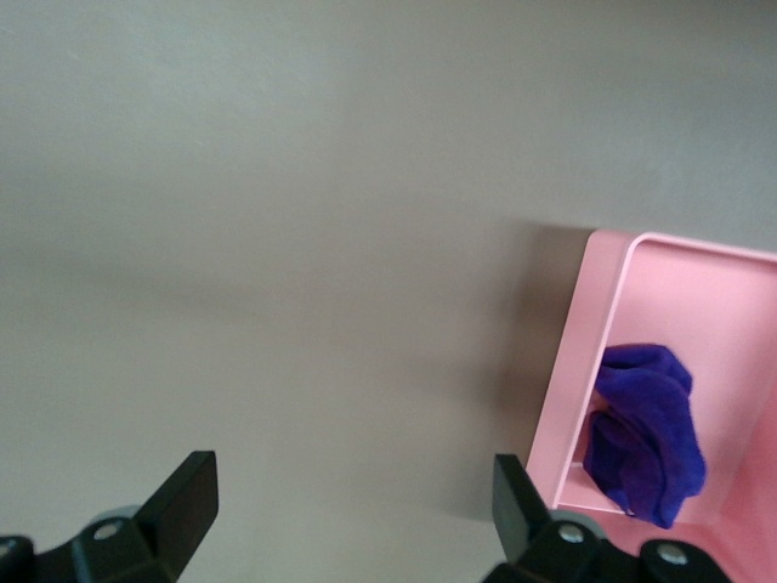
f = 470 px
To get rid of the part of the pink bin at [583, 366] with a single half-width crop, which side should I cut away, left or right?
right

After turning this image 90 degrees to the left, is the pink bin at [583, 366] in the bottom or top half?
top

